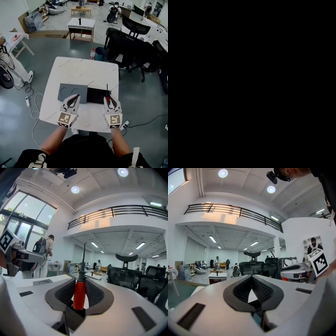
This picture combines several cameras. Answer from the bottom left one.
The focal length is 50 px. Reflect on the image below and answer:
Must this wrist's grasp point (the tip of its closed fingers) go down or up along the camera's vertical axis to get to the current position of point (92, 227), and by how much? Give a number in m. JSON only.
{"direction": "up", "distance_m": 1.107}

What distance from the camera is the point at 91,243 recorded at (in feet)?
14.534

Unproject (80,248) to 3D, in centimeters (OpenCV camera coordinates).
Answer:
(-36.6, -36.8, 477.2)

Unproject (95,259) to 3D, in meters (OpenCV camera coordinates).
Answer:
(1.559, 0.914, 6.297)

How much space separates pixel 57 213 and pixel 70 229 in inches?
62.45

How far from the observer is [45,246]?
957mm

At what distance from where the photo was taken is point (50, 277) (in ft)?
1.560

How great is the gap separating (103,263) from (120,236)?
406.6 centimetres

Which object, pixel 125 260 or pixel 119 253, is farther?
pixel 119 253

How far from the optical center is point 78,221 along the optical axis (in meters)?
2.822

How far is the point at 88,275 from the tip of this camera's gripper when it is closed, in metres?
1.806

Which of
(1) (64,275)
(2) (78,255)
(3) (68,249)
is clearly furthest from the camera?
(2) (78,255)

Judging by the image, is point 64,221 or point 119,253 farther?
point 119,253

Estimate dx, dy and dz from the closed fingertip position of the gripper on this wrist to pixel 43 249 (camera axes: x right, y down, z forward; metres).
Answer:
(-0.911, -0.115, 0.810)

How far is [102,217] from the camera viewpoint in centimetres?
199.6

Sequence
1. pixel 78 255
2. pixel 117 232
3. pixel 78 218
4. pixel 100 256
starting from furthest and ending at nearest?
pixel 100 256, pixel 78 255, pixel 78 218, pixel 117 232

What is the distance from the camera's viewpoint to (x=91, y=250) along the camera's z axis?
19.960ft

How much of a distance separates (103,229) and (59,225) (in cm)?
276.9

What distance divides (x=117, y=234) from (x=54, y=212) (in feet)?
13.791

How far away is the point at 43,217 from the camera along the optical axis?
6.951 ft

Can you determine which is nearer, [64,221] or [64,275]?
[64,275]

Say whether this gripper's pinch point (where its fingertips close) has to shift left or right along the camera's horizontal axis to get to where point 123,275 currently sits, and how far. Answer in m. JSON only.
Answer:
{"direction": "right", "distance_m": 0.561}

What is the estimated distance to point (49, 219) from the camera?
2.419 m

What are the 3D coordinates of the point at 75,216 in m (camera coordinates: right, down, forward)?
(-0.581, -2.725, 3.267)

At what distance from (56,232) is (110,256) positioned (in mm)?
5781

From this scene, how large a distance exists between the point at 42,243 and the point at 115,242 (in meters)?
3.912

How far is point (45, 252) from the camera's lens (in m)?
0.985
